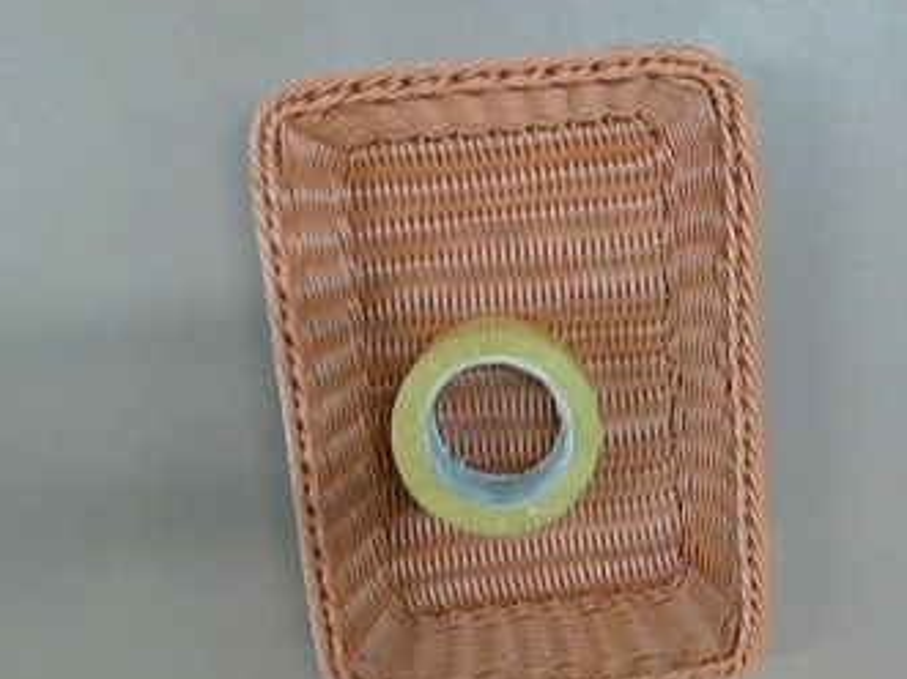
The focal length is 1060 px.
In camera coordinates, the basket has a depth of 57.8 centimetres.
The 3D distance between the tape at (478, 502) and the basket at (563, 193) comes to 17.6 centimetres.
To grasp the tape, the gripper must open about 11.2 centimetres.
